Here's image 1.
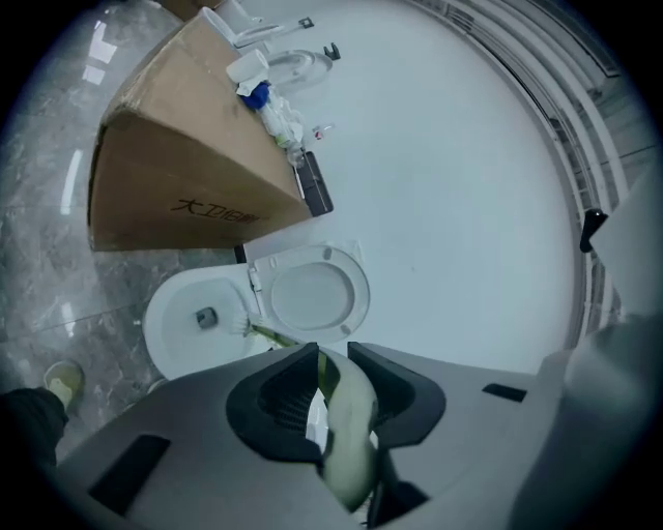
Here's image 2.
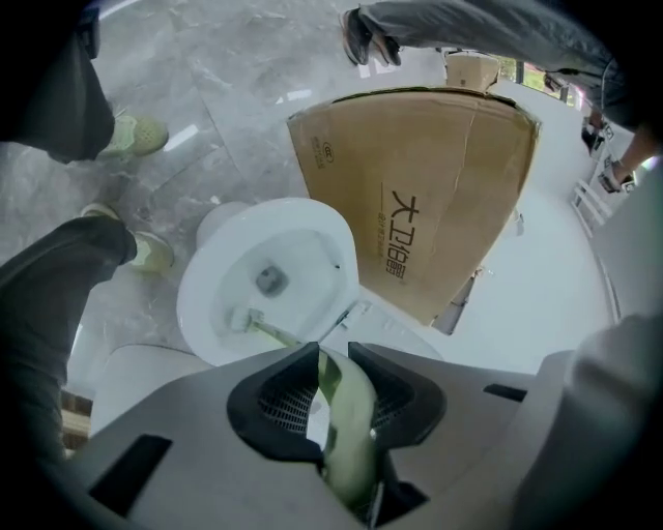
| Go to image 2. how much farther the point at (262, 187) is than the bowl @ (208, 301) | 13 inches |
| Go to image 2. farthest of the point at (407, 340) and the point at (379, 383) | The point at (407, 340) |
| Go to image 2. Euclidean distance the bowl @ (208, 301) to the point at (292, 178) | 21 inches |
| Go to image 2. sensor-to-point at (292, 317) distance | 17 inches |
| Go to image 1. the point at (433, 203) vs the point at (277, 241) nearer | The point at (433, 203) |
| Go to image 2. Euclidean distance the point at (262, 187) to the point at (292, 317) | 17 inches |
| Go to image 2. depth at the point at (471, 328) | 22 inches |
